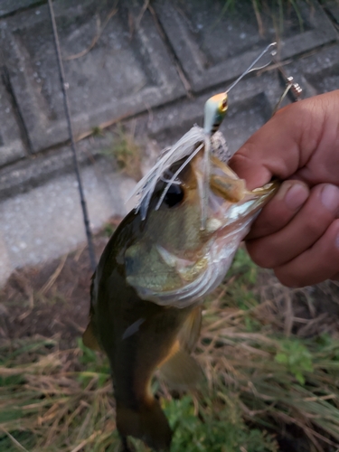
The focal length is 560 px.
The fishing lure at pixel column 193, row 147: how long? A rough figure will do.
10 cm
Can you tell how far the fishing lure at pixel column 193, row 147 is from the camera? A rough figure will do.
26 cm
